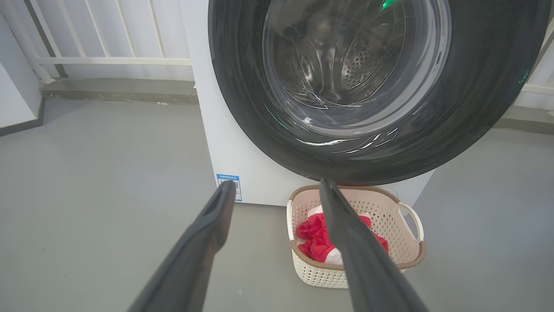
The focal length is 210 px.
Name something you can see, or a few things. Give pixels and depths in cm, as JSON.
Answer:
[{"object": "drum", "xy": [359, 74], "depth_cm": 45.2}]

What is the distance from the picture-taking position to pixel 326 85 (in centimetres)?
47.6

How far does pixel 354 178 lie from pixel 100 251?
0.667m

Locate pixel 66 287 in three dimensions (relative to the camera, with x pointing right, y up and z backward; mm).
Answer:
(-491, -320, -464)

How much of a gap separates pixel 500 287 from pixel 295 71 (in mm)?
703

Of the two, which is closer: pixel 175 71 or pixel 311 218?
pixel 311 218

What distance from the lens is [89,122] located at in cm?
109.4

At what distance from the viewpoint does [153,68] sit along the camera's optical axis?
1.297 metres

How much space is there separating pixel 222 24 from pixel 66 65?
165.8 centimetres

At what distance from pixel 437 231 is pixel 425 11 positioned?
578 millimetres

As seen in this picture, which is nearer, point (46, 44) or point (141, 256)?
point (141, 256)

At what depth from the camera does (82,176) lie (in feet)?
2.497

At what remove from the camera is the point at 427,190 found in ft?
2.454

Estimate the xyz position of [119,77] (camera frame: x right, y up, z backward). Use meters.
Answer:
(-1.034, 0.486, -1.363)

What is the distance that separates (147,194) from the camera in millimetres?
703

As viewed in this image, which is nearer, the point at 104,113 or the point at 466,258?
the point at 466,258

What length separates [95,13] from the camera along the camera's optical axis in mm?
1097

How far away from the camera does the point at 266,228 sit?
0.608 m
